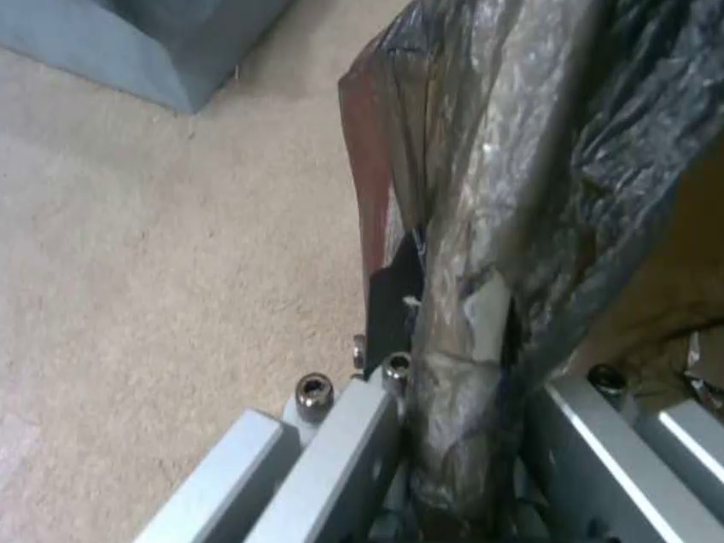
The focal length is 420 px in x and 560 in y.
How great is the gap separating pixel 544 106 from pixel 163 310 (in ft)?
1.415

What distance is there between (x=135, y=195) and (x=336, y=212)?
0.259 metres

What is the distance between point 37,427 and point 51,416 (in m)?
0.013

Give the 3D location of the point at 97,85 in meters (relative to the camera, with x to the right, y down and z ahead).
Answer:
(-0.403, -0.213, 0.650)

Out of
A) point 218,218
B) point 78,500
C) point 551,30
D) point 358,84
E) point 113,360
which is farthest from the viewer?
point 218,218

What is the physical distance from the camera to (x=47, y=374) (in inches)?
16.60

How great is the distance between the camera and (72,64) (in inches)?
25.77

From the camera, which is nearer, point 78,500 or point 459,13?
point 459,13

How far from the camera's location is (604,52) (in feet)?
0.276

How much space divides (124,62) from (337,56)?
0.290 m

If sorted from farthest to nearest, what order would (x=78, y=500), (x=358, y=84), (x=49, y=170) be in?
1. (x=49, y=170)
2. (x=78, y=500)
3. (x=358, y=84)

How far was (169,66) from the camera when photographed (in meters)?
0.531

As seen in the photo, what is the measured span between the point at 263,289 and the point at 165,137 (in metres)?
0.259

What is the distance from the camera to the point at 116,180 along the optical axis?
1.781 feet

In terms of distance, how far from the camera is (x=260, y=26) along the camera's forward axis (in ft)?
2.096

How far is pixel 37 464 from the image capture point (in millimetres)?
378

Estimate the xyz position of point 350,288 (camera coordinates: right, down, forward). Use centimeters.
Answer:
(-1.1, 1.2, 42.2)

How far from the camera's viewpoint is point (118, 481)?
14.21 inches

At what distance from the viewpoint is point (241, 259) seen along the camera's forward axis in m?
0.456

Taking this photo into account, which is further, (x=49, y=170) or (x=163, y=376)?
(x=49, y=170)

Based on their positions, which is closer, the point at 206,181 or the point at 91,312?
the point at 91,312

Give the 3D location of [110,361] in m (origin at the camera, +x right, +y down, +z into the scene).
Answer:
(-0.245, 0.066, 0.418)

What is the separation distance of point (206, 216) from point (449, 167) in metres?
0.444
